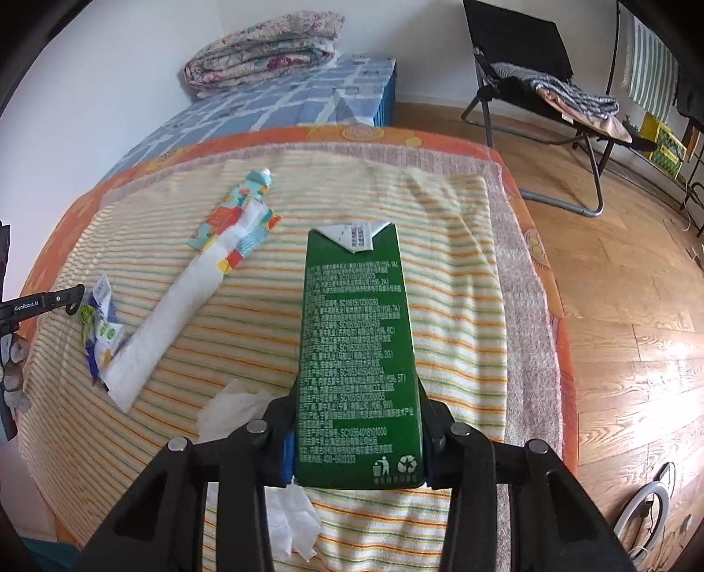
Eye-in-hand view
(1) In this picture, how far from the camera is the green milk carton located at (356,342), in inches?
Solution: Close to 3.6 in.
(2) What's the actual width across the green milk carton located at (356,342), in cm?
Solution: Roughly 3.9 cm.
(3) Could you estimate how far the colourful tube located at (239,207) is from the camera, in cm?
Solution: I'd estimate 20.3 cm.
